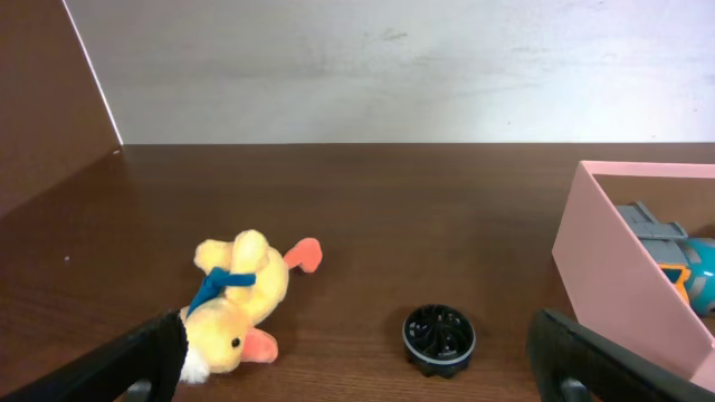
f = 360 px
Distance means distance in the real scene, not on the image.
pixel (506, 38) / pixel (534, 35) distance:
1.5 in
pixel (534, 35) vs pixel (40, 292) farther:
pixel (534, 35)
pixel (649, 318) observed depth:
7.9 in
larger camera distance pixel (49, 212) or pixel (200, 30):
pixel (200, 30)
